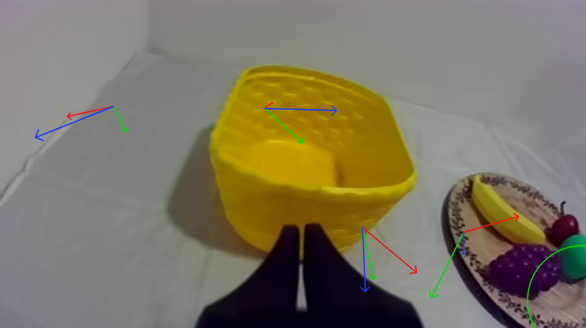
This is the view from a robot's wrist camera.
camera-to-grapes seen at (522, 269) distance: 31.6 centimeters.
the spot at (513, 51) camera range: 61.2 centimeters.
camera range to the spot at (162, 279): 29.0 centimeters.
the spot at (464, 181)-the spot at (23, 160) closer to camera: The spot at (23, 160).
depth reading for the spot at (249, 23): 63.9 centimeters.
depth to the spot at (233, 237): 34.8 centimeters.
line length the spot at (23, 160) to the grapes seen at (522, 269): 64.4 centimeters.
